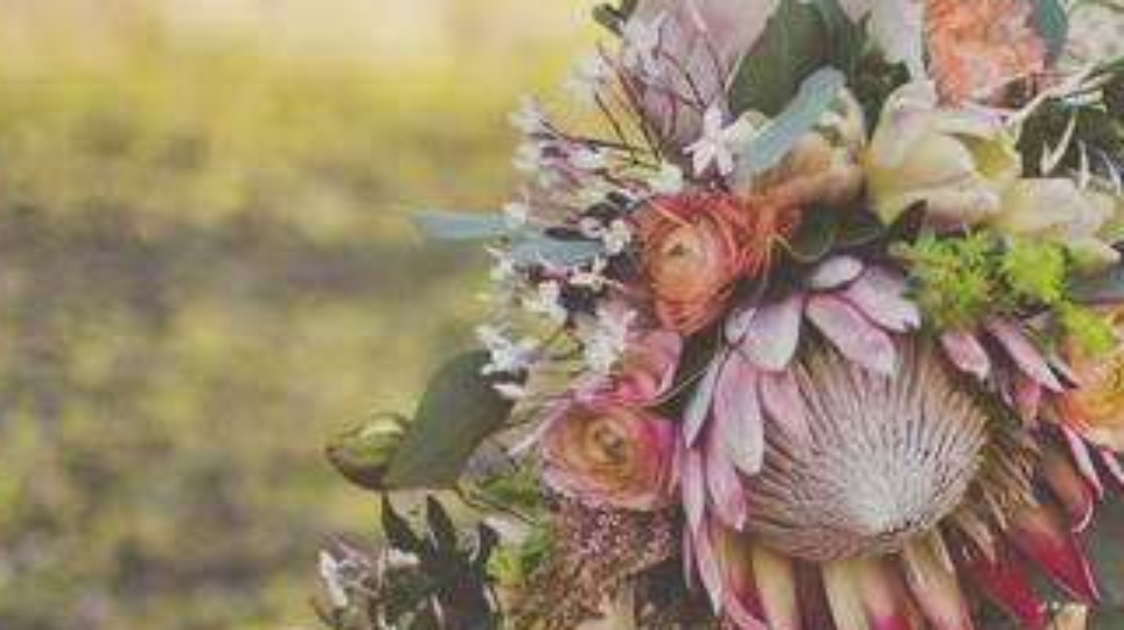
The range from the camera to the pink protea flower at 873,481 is 95.5cm.
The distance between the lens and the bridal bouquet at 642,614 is 102.4cm.
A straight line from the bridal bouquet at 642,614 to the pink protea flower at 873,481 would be 12.6cm long.
